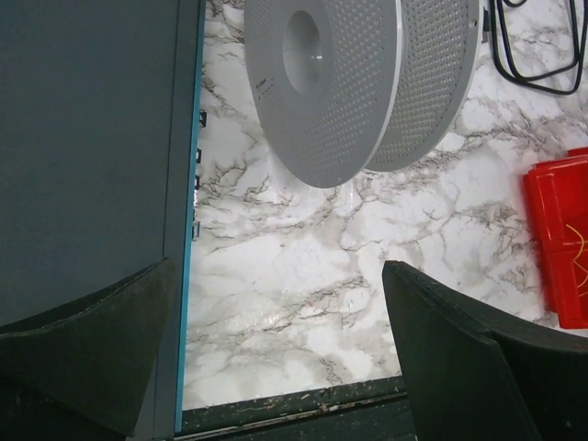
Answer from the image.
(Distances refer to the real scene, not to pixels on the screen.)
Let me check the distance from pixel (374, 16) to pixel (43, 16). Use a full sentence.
Pixel (43, 16) lies at a distance from pixel (374, 16) of about 22.0 cm.
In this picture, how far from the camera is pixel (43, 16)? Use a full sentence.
As far as I can tell, pixel (43, 16) is 24.0 cm from the camera.
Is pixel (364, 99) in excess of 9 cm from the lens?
yep
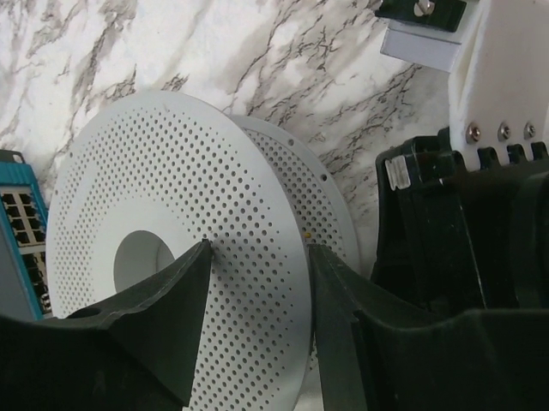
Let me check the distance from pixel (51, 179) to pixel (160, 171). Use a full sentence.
Pixel (160, 171) lies at a distance from pixel (51, 179) of about 23.3 cm.
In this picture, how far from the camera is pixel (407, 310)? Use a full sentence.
As far as I can tell, pixel (407, 310) is 7.5 cm from the camera.
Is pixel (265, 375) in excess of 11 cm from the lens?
yep
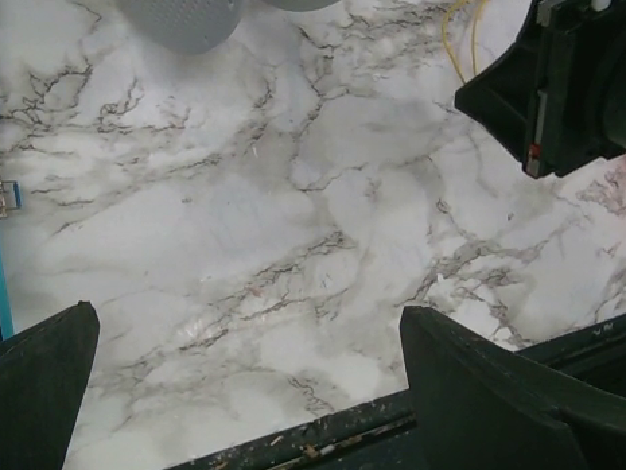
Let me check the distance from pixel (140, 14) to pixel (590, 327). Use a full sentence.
Pixel (590, 327) lies at a distance from pixel (140, 14) of about 43.6 cm.
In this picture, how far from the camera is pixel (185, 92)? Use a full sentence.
As far as I can tell, pixel (185, 92) is 29.3 cm from the camera.
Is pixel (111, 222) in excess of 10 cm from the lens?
yep
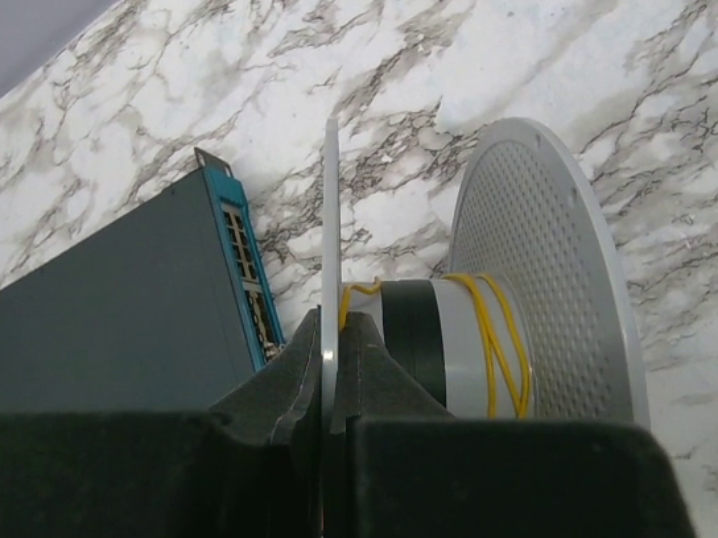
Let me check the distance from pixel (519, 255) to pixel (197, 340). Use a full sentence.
Pixel (197, 340) lies at a distance from pixel (519, 255) of about 26.6 cm.
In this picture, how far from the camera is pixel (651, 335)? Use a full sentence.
As far as I can tell, pixel (651, 335) is 28.9 cm from the camera.
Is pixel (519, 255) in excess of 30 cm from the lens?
nope
